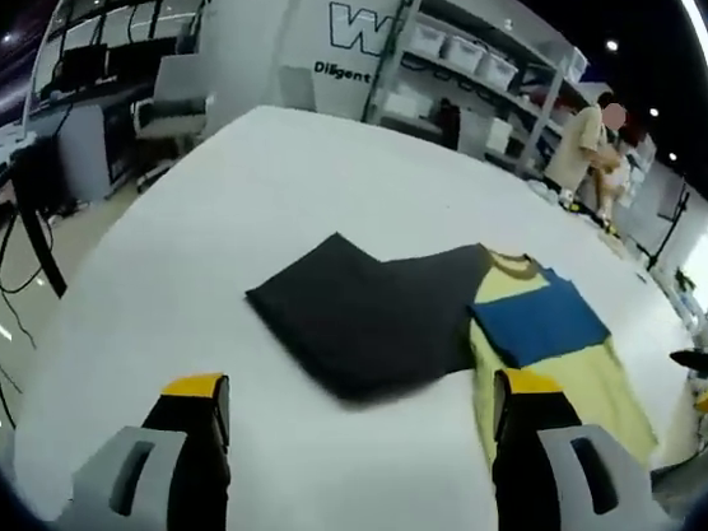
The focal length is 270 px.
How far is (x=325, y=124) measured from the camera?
0.76 meters

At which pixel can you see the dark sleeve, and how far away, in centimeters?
(366, 320), 21.8 centimeters

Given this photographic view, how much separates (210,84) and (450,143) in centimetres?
198.2

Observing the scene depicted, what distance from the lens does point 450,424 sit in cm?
17.0

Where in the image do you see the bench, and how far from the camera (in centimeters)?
(205, 231), 26.2 centimeters

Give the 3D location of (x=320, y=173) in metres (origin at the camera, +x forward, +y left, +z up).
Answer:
(0.442, 0.059, 0.157)

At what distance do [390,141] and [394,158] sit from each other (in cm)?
18.6

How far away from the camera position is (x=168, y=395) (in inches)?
2.96

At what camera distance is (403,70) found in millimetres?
2028

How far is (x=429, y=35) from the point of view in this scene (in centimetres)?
142.0

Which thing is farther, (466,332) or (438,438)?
(466,332)

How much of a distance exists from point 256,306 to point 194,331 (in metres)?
0.06

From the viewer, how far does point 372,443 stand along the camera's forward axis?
15.0 centimetres

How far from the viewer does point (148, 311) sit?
0.17 metres

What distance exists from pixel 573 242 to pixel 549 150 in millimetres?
3113

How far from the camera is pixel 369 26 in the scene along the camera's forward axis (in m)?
1.73

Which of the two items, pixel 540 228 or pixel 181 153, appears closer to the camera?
pixel 540 228

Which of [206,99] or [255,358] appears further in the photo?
[206,99]

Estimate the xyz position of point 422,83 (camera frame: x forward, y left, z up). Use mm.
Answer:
(2122, -647, 1759)
